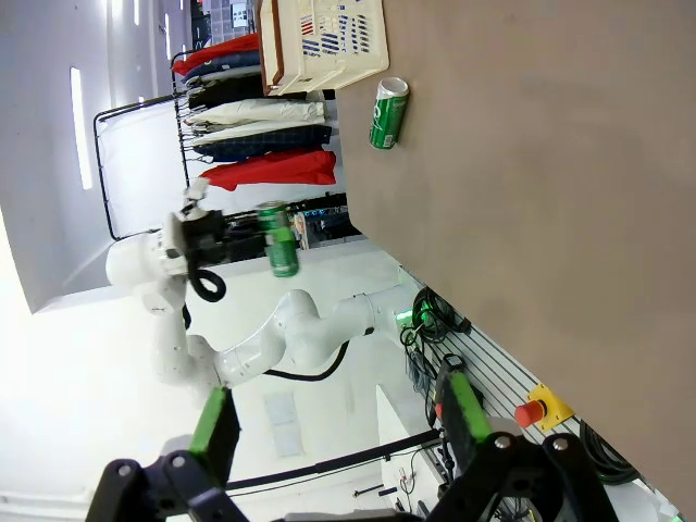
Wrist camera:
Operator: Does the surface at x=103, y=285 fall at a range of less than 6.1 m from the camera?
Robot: Yes
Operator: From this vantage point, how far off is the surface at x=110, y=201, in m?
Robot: 2.45 m
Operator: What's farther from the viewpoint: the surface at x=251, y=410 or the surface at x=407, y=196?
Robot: The surface at x=251, y=410
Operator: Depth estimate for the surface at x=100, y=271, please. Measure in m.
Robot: 2.95 m
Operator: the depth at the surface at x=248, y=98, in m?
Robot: 1.83 m
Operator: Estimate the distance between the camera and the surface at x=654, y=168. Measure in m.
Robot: 0.23 m
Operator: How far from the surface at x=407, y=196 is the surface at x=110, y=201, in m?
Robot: 2.55 m
